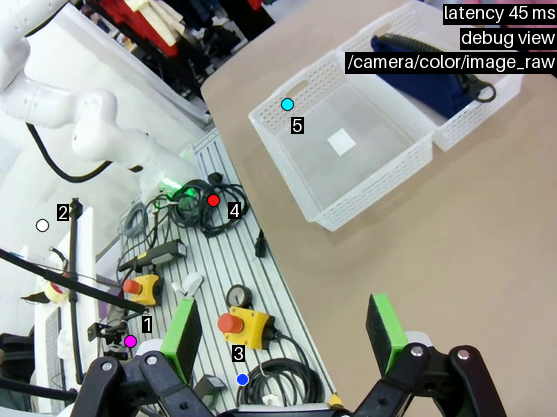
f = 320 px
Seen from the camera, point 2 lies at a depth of 166 centimeters.
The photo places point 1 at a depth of 82 centimeters.
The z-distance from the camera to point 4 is 85 centimeters.
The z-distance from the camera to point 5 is 60 centimeters.
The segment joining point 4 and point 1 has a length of 49 centimeters.
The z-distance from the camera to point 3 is 60 centimeters.
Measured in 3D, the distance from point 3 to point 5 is 57 centimeters.
